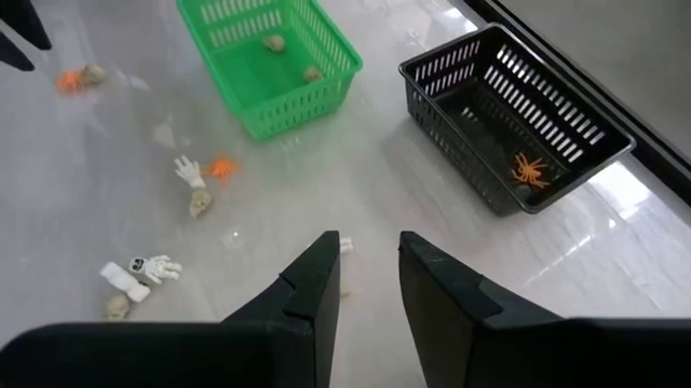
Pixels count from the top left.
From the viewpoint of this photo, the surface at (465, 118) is 331 mm away.
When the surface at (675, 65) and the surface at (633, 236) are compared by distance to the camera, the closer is the surface at (633, 236).
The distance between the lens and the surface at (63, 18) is 384 mm.
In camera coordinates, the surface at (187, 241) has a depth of 272 mm.
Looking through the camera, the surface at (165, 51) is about 365 mm away.
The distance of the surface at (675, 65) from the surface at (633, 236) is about 1468 mm.
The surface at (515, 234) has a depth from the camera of 282 mm.
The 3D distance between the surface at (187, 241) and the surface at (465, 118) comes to 267 mm.
